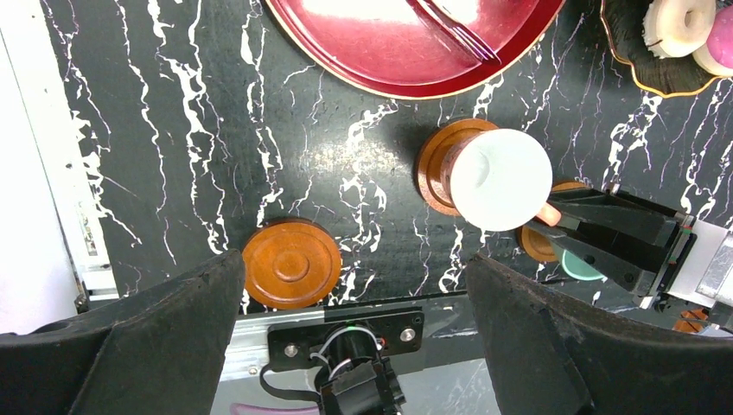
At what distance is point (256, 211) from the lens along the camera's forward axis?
38.3 cm

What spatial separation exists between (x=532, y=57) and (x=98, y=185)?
1.447 feet

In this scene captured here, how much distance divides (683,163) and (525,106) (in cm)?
26.4

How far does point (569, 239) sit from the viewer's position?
0.328 m

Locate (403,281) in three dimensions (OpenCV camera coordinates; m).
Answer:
(0.053, 0.086, 0.460)

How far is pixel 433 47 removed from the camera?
353 millimetres

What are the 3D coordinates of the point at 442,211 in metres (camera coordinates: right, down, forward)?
(0.094, 0.000, 0.422)

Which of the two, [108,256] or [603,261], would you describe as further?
[108,256]

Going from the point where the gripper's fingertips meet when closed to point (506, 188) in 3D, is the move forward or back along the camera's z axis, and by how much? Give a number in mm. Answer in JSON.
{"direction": "forward", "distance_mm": 153}

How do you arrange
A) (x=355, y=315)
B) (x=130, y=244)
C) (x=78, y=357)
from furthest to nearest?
(x=355, y=315) → (x=130, y=244) → (x=78, y=357)

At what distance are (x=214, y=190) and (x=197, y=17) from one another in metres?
0.152

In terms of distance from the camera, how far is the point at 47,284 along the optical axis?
36.4 cm

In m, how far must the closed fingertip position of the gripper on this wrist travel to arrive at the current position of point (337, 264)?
0.271

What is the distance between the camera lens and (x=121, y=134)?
327 mm

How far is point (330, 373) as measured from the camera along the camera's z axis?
405 millimetres

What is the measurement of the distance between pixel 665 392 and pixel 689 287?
29.8cm

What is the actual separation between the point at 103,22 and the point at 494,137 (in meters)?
0.322

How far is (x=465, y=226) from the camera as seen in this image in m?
0.447

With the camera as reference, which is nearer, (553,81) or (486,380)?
(553,81)

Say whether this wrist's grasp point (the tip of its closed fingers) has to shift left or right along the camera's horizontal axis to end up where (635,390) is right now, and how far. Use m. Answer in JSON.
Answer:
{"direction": "right", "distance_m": 0.046}

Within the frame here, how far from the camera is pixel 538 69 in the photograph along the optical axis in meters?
0.389

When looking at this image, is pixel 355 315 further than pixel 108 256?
Yes

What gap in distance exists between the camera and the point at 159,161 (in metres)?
0.343

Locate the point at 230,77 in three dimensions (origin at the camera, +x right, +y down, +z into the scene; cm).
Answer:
(-11.4, -11.8, 32.9)

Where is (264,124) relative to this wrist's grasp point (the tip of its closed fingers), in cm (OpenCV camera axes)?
(-8.7, -9.9, 20.1)

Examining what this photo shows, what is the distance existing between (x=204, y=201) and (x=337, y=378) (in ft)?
0.716

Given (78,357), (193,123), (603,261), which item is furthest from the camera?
(193,123)
